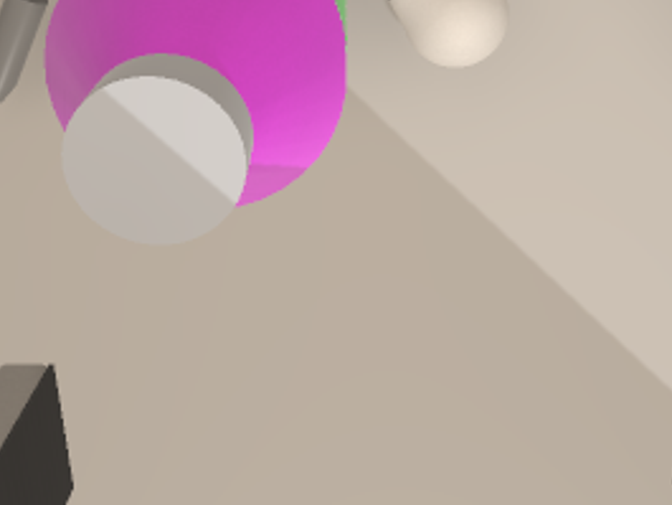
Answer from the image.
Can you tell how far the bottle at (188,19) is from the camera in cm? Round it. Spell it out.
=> Seventeen centimetres.
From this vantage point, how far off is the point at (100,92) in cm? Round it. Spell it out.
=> Fifteen centimetres.
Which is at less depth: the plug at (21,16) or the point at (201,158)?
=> The point at (201,158).
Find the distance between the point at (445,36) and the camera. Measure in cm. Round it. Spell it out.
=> Twenty-seven centimetres.
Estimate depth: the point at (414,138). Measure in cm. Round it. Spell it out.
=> Thirty-two centimetres.
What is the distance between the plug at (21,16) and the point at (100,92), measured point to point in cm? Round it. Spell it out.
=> Sixteen centimetres.
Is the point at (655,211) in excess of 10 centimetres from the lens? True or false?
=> True.
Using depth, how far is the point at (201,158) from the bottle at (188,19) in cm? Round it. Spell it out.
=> Three centimetres.
